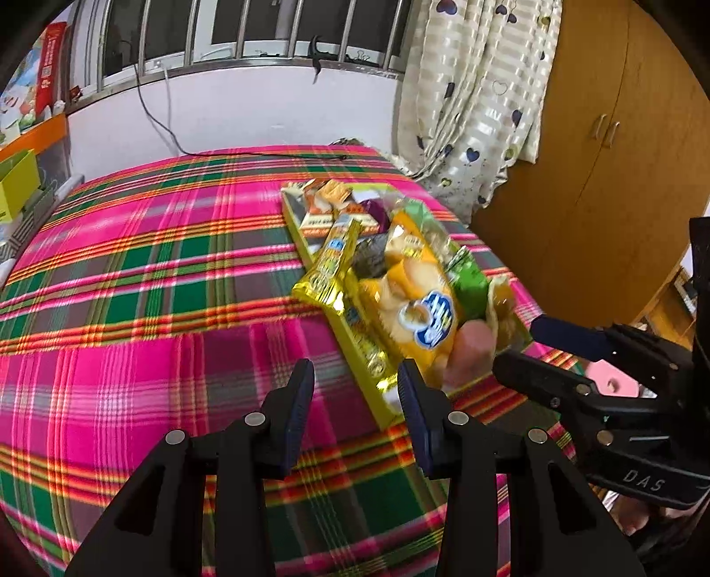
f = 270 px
Of the spot at column 236, row 243 and the spot at column 247, row 187, which is a longer way from the camera? Use a full sentence.
As for the spot at column 236, row 243 and the spot at column 247, row 187, the farther away is the spot at column 247, row 187.
Compute the depth of the yellow-green tray at pixel column 296, row 226 in camera coordinates. Use a full sentence.
The distance between the camera and the yellow-green tray at pixel column 296, row 226 comes out to 24.9 centimeters.
At which pixel can you see the plaid cloth, and how far away, in cm?
column 155, row 275, 22.1 centimeters
Give the pixel coordinates of a blue logo.
column 439, row 321
